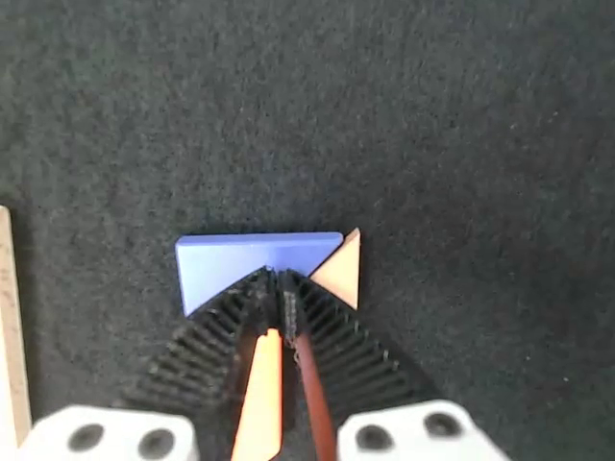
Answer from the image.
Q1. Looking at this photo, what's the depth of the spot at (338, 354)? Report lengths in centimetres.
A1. About 10 cm.

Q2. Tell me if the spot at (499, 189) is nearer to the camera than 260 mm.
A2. Yes.

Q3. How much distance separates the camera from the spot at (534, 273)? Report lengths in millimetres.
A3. About 133 mm.

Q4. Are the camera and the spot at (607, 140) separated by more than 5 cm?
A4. Yes.

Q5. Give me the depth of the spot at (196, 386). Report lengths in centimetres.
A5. About 9 cm.

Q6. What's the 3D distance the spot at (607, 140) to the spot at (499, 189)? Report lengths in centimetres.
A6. About 3 cm.

